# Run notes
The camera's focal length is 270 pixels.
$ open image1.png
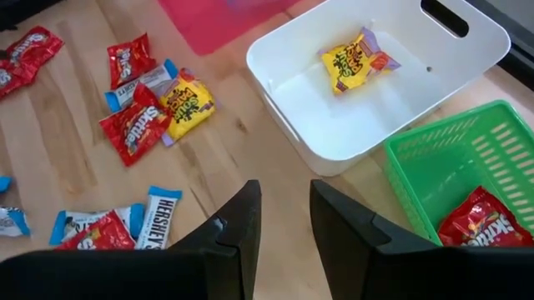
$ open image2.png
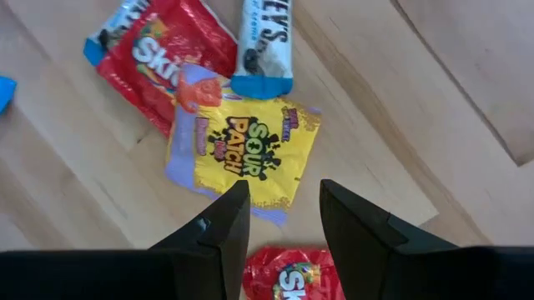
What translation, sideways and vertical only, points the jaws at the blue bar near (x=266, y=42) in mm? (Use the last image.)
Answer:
Left by 10 mm, up by 58 mm
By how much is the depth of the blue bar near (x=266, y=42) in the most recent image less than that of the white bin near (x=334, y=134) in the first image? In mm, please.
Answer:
156 mm
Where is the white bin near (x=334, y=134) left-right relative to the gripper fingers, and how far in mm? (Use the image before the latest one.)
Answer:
Right by 62 mm
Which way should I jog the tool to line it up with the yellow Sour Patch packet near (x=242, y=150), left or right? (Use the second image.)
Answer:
Left
